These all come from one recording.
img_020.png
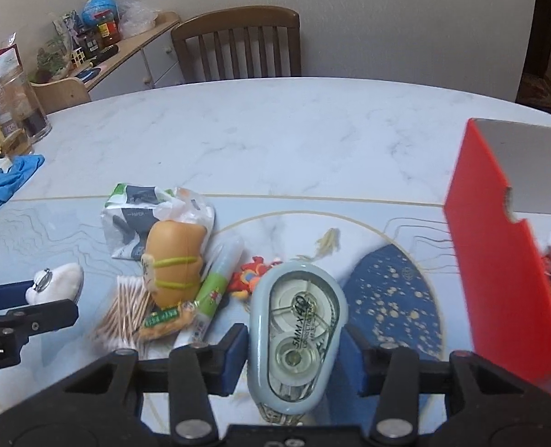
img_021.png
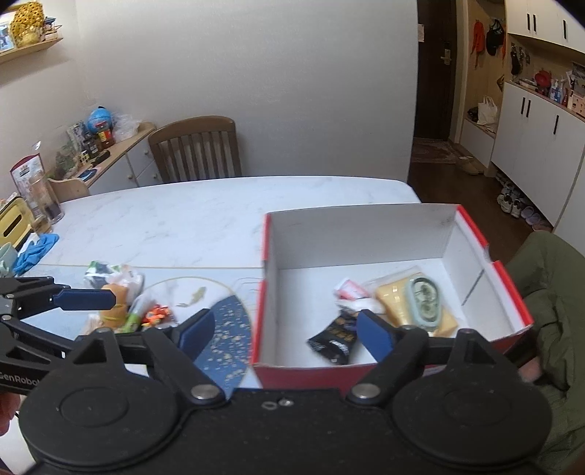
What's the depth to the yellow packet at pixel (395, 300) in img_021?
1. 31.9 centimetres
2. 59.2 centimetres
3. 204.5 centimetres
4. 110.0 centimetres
1

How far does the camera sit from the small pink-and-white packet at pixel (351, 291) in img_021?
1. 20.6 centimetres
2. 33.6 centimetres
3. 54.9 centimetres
2

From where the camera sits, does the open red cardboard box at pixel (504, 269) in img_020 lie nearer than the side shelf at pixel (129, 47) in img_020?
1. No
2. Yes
2

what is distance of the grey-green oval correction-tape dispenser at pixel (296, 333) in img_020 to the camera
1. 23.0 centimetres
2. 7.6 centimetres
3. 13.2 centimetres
3

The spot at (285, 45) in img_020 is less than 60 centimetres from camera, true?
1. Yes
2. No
2

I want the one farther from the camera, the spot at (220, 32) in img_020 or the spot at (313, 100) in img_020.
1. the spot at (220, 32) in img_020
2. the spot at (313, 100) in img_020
1

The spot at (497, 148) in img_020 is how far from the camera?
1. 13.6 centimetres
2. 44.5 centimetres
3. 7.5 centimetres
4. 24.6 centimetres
4

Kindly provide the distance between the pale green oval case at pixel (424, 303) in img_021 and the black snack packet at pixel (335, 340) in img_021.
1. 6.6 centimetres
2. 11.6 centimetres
2

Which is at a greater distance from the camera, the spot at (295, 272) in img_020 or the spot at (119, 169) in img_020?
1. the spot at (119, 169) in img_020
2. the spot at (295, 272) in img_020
1

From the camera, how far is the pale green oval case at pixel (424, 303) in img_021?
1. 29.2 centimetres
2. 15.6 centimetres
1

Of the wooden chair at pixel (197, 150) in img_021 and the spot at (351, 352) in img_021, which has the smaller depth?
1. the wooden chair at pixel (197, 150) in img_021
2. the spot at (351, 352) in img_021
2

